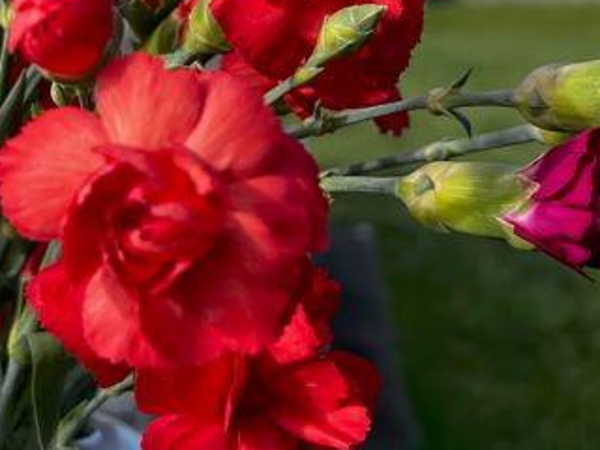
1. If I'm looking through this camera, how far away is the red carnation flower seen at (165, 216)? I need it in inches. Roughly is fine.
about 14 inches
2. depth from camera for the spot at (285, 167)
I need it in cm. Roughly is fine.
about 36 centimetres
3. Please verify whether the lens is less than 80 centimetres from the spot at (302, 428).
yes
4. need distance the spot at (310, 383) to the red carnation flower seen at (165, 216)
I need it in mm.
about 82 millimetres
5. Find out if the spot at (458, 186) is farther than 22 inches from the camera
no
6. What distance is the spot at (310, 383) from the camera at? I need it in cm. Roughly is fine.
about 41 centimetres
